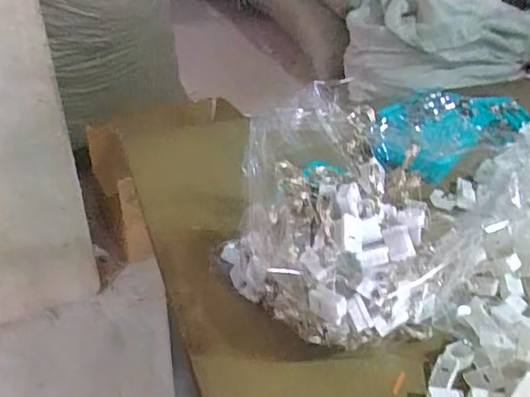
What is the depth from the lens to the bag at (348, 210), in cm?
44.6
